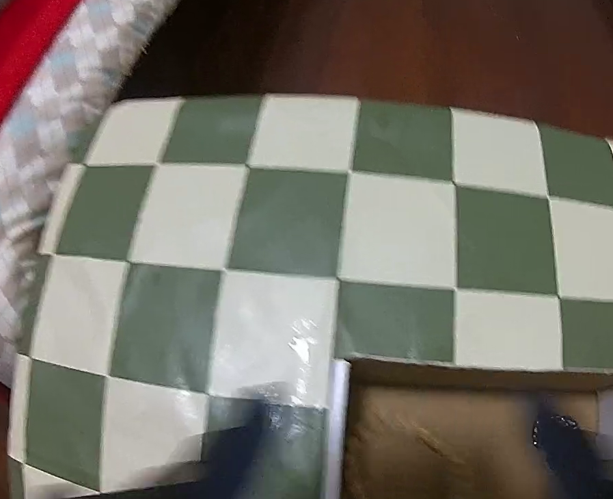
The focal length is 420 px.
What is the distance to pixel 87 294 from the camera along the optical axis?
0.902 ft

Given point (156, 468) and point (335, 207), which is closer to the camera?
point (156, 468)

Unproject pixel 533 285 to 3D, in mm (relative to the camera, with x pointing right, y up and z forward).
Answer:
(151, -23, 251)

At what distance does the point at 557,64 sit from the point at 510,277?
100.4cm

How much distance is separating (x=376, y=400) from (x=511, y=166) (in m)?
0.20

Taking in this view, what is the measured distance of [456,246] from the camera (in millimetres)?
266

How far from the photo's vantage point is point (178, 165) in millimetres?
308

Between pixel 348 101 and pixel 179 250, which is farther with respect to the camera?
pixel 348 101

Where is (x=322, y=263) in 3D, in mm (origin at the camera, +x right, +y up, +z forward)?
(10, -9, 269)

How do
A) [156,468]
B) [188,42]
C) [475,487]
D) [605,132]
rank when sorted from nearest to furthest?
[475,487]
[156,468]
[605,132]
[188,42]

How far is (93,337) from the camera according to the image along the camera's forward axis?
10.34 inches

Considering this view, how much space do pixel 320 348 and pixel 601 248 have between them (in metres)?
0.22

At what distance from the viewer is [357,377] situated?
0.722 ft

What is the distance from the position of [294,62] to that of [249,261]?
0.81 metres

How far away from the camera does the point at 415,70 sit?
0.91 m

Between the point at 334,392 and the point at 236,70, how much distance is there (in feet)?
3.08

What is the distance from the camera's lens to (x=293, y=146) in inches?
12.03

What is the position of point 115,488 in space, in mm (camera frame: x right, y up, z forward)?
(-134, -149, 223)

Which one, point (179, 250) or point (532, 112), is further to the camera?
point (532, 112)

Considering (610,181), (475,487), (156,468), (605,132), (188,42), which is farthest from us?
(188,42)

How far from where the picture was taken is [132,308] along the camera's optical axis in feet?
0.88

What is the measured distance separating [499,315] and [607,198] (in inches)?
5.80

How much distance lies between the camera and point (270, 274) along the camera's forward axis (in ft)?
0.88
